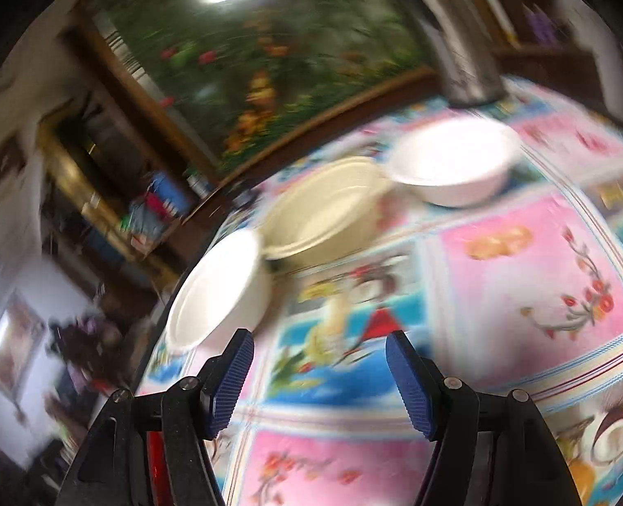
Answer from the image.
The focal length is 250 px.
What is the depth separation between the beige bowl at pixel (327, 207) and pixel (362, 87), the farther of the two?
68.9cm
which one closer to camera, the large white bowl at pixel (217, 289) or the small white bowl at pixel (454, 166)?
the small white bowl
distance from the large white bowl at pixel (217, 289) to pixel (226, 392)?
23.4cm
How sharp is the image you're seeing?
Somewhat blurry, especially the background
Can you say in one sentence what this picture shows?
Two gripper fingers reach over a table with a colorful patterned tablecloth, where three light-colored bowls sit in a row.
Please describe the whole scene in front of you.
My view is tilted, with two dark gripper fingers at the bottom pointing toward a table covered in a bright cloth printed with pink and blue panels, fruit and drinks. Two white bowls and a cream one stand on the table, with a shiny metal container near the far edge. Behind the table there is a large framed panel showing greenery and flowers, and a cluttered, blurry room off to the left.
